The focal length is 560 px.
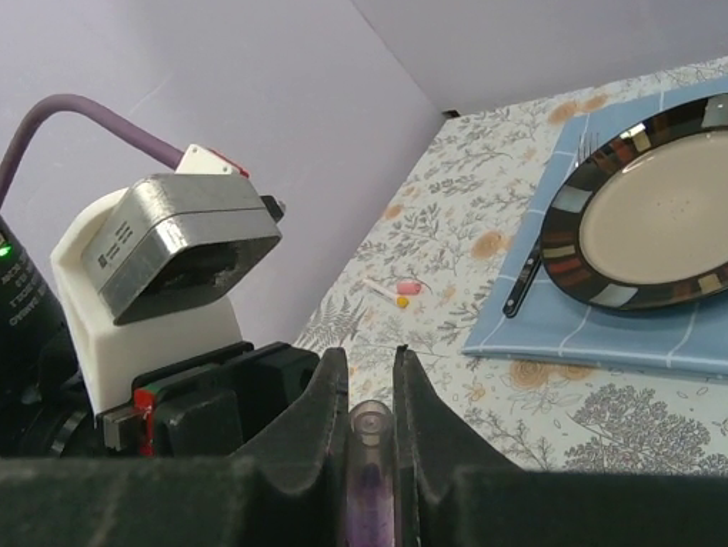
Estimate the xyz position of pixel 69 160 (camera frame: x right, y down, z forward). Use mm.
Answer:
(-332, -127, 643)

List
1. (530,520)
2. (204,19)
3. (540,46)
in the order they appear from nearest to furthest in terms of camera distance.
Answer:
(530,520)
(540,46)
(204,19)

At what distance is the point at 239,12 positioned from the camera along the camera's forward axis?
0.747 m

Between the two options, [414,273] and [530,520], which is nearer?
[530,520]

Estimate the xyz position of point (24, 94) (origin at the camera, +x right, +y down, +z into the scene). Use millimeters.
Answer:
(-367, -193, 619)

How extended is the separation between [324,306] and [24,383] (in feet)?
1.828

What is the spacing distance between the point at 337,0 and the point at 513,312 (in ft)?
1.811

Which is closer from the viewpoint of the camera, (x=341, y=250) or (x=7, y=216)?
(x=7, y=216)

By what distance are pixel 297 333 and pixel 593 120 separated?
472 mm

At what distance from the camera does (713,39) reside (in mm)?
538

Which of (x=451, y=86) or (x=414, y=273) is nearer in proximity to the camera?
(x=414, y=273)

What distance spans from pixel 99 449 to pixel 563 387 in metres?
0.343

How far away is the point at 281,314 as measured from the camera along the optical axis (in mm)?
793

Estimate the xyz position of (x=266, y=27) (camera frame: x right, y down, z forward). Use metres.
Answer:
(-0.132, -0.331, 0.769)

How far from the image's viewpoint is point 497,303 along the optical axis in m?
0.517

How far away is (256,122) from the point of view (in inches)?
30.12

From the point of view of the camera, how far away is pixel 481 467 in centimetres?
7.2

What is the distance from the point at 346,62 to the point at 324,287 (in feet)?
1.100

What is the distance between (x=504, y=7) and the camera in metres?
0.649

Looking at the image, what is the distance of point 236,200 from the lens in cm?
17.3

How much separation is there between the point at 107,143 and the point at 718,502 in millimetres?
727

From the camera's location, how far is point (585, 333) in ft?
1.408

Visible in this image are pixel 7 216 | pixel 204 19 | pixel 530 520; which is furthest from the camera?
pixel 204 19
